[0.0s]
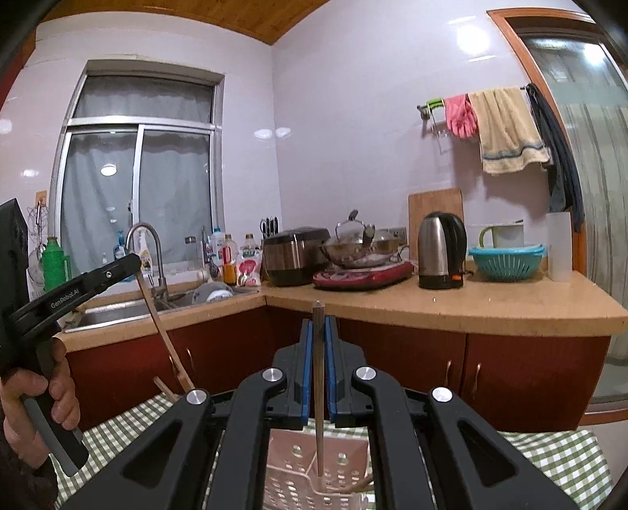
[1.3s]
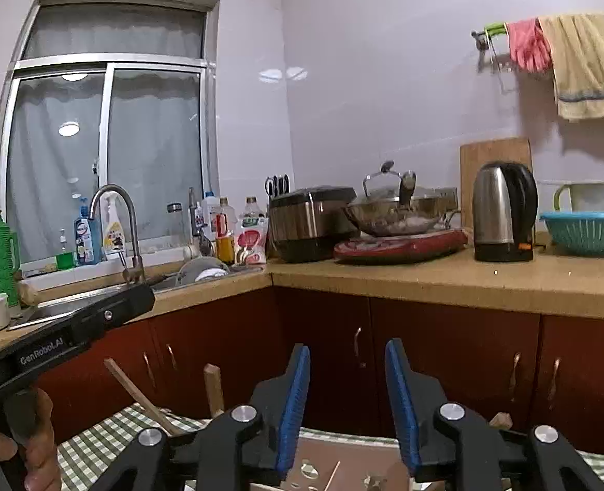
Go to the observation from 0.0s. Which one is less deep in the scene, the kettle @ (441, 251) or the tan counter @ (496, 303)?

The tan counter.

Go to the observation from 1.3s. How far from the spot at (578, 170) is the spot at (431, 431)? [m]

Just about 1.027 metres.

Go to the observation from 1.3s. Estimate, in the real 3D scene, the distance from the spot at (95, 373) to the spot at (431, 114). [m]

Close to 1.327 metres.

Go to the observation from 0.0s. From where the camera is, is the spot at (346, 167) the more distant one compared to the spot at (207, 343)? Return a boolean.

True

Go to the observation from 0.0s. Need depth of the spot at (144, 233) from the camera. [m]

Estimated at 1.108 metres.

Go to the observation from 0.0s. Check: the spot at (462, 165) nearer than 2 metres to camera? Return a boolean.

True

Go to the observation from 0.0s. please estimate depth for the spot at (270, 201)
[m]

Roughly 1.674 metres from the viewpoint.

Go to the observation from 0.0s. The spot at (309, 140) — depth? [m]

1.466 metres, roughly.

